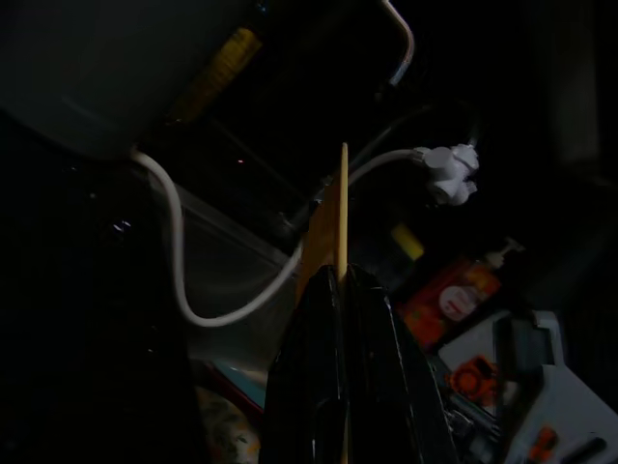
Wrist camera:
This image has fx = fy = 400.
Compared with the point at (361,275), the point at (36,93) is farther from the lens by 159 mm.
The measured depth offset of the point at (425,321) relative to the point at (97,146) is 457 mm.
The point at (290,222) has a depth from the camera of 601 mm.
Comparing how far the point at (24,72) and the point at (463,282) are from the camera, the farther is the point at (463,282).
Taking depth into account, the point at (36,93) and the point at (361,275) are 271 mm apart.
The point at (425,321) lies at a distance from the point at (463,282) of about 103 mm.
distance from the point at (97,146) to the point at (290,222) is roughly 337 mm
